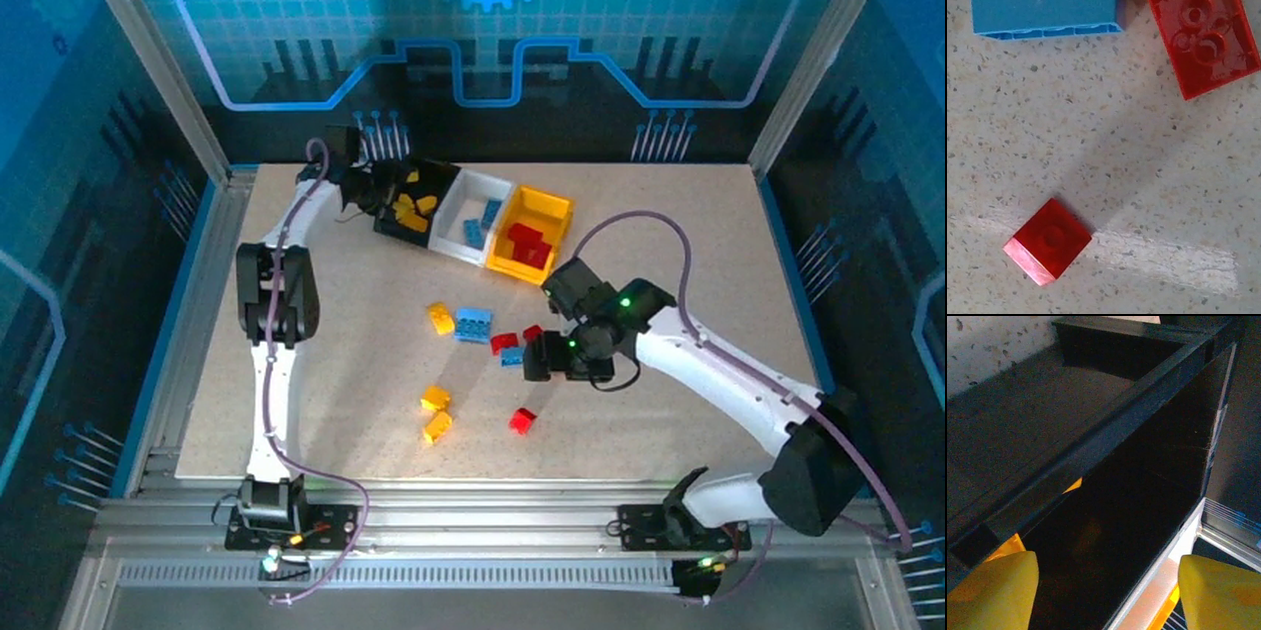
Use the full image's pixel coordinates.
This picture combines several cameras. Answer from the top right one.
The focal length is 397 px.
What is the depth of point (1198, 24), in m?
0.158
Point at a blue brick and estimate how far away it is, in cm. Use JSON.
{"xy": [1047, 3], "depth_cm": 16.2}
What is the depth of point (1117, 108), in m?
0.197
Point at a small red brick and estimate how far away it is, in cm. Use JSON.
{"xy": [1047, 241], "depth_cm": 20.7}
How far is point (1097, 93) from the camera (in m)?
0.198
